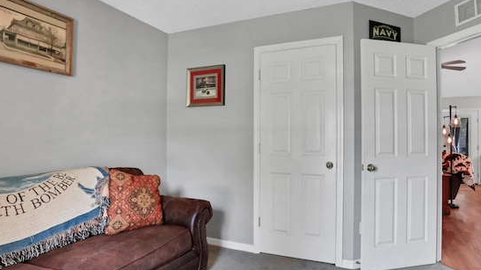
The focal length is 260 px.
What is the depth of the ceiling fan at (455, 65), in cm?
418.0
